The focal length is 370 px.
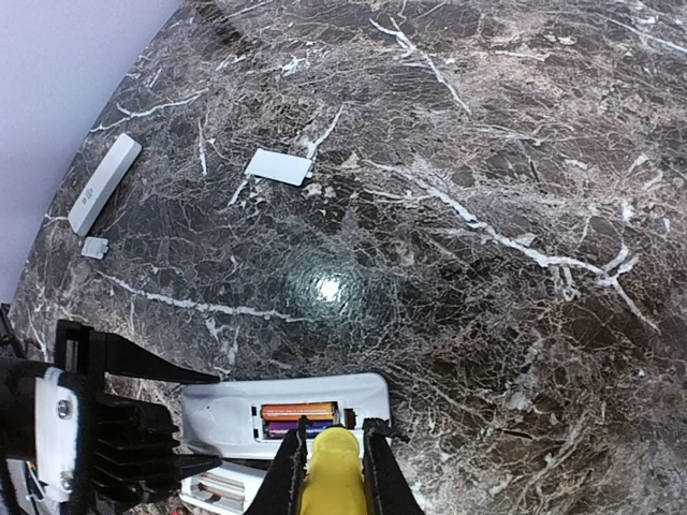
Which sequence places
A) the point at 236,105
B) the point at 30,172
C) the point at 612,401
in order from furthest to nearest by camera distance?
the point at 30,172, the point at 236,105, the point at 612,401

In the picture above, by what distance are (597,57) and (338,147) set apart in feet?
0.77

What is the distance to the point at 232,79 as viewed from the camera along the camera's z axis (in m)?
0.37

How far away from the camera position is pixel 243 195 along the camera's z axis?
0.30 m

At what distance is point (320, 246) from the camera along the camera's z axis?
0.26 m

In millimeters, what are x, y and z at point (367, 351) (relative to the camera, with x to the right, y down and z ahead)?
(21, 57, 220)

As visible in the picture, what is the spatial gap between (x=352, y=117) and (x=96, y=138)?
0.44m

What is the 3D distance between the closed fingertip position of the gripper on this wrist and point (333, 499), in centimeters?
3.3

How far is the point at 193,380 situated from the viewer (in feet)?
0.64

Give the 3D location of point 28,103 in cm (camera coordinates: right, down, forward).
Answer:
(-49.8, -25.3, 41.9)

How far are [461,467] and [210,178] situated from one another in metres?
0.31

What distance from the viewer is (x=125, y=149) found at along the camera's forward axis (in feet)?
1.28

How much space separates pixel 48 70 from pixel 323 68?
1.625 ft

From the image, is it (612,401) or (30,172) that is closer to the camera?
(612,401)

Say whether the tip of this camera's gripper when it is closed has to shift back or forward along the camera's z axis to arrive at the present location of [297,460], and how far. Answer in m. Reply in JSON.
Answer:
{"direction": "back", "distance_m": 0.020}

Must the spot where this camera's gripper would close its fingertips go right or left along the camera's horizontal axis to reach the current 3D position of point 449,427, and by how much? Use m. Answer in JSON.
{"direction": "right", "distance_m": 0.065}

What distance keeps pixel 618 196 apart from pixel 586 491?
0.18 meters

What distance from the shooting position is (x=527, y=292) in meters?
0.19

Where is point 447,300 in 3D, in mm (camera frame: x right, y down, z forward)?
(68, 25, 211)

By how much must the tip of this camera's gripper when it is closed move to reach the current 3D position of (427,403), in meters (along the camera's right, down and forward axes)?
(0.054, 0.032, 0.102)

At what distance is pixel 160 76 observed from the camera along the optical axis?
455mm

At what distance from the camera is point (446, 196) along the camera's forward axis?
232 mm

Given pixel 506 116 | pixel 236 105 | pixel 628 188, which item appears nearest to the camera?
pixel 628 188

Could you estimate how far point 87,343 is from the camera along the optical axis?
15.3 centimetres

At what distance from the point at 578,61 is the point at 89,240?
0.54 metres

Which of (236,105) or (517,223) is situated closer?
(517,223)

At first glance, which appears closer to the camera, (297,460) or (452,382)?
(297,460)
